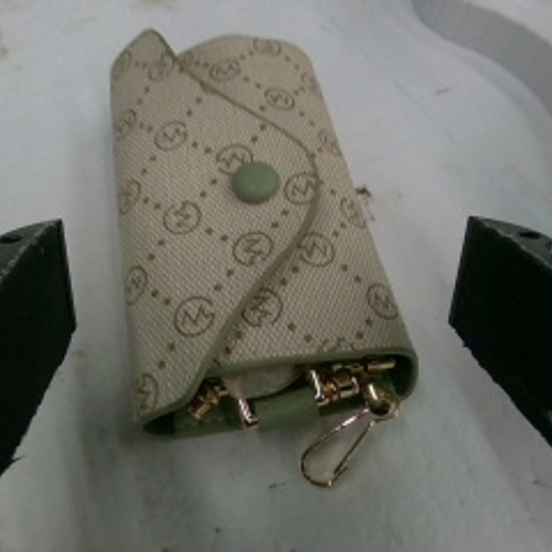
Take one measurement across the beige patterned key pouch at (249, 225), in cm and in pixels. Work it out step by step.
True span ≈ 5.5 cm
Edges: (122, 237), (362, 215)
Apparent span = sqrt((362 - 122)^2 + (237 - 215)^2) = 241 px
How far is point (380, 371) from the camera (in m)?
0.105
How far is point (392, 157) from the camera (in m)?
0.157
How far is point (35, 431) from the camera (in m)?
0.114
